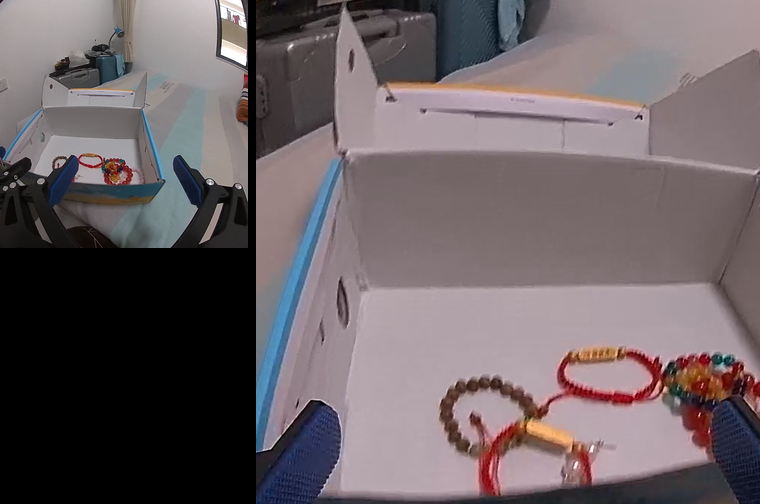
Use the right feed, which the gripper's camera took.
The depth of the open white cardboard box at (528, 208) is 33.9 centimetres.
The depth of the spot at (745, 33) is 109.6 centimetres.
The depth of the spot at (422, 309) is 35.1 centimetres.
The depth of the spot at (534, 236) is 35.4 centimetres.
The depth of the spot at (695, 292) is 39.5 centimetres.
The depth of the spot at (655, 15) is 119.7 centimetres.
